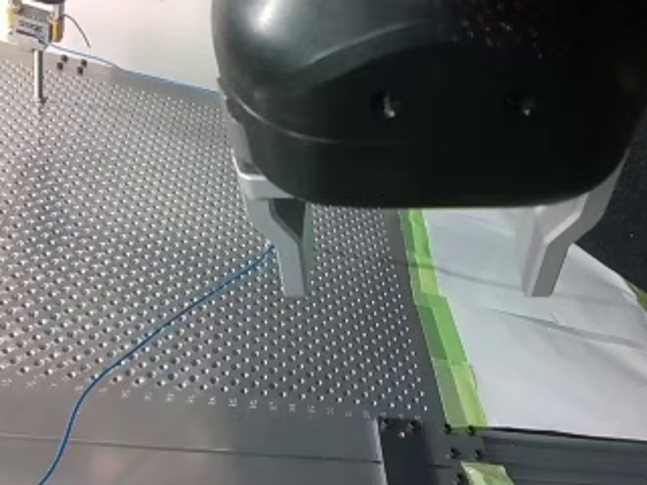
Question: farther from camera: the clip at x=35, y=25 or the spot at pixel x=51, y=320?
Answer: the clip at x=35, y=25

Question: farther from camera: the spot at pixel x=280, y=451 or the spot at pixel x=575, y=281?
Answer: the spot at pixel x=575, y=281

Question: farther from camera: the spot at pixel x=607, y=308 or the spot at pixel x=407, y=306?
Answer: the spot at pixel x=607, y=308

